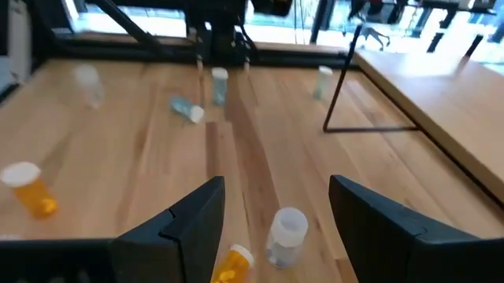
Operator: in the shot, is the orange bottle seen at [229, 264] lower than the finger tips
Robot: yes
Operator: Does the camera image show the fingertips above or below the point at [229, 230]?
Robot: above
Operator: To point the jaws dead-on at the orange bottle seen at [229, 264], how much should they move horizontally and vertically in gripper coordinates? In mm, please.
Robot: left: 37 / down: 138
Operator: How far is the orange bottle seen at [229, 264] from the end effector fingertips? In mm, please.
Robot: 168
